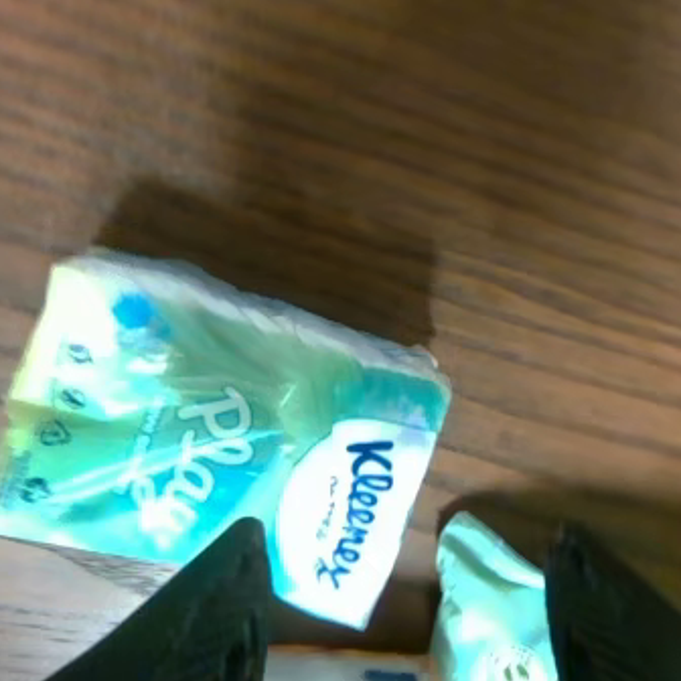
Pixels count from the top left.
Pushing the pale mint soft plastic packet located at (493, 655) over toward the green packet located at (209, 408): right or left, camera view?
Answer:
left
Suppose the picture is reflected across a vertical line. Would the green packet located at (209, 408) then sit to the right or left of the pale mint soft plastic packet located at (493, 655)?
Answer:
right
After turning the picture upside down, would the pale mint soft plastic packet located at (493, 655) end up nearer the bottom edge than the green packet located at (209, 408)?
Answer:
no
